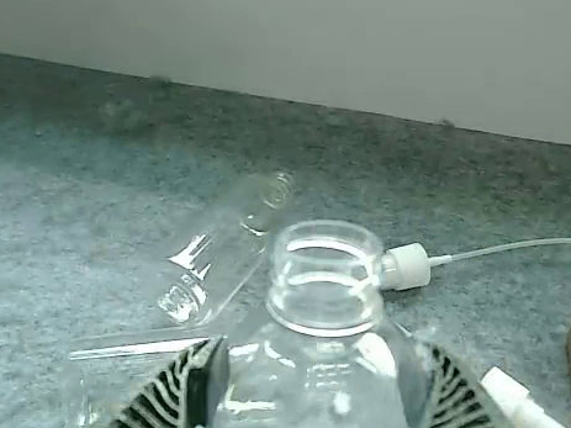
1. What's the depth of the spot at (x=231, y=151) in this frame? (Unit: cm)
41.4 cm from the camera.
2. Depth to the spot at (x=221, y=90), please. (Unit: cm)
It's roughly 49.6 cm from the lens.
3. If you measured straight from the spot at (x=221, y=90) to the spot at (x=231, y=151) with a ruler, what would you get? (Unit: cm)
It's about 10.3 cm.
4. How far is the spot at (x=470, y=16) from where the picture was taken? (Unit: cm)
Close to 40.7 cm.
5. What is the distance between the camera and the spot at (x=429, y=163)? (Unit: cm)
It's about 40.7 cm away.
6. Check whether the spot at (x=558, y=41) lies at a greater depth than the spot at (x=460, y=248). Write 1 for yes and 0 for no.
1
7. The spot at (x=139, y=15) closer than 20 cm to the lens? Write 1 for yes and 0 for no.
0
